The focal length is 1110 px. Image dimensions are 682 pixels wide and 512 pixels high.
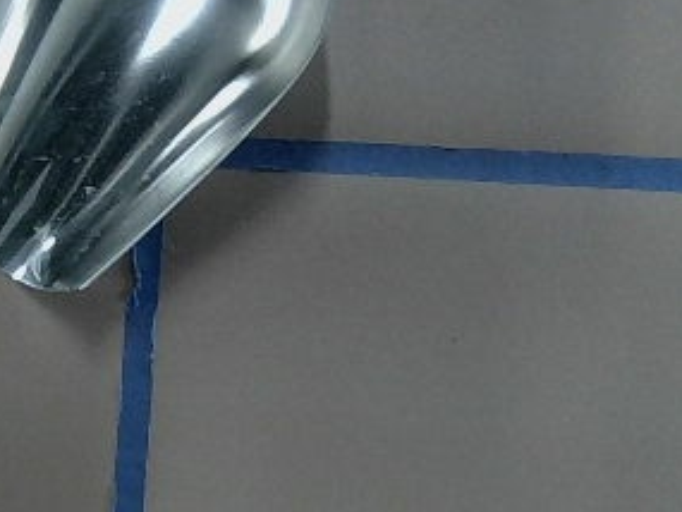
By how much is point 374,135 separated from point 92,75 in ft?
0.29

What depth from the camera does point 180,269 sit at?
13.46 inches

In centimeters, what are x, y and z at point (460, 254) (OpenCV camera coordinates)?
(3.6, 0.0, 34.9)

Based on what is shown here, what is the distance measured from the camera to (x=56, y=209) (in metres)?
0.33

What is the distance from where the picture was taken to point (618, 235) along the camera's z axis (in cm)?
35.3

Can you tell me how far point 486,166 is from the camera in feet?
1.15

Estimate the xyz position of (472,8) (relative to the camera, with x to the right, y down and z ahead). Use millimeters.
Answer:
(39, -75, 356)

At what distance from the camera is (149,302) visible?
34.0 centimetres

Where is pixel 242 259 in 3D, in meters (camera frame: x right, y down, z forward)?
(-0.030, 0.001, 0.344)

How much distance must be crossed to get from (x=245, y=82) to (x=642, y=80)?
0.12 metres

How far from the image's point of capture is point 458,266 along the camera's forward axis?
34.8 cm

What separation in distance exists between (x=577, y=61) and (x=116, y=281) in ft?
0.51

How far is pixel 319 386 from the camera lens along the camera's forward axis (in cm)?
34.2

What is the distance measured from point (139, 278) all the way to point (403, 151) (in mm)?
90

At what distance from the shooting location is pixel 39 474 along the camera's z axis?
0.33m

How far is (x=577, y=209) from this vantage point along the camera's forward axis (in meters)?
0.35

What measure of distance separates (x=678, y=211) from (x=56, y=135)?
0.620 feet

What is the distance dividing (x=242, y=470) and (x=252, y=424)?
0.01 m
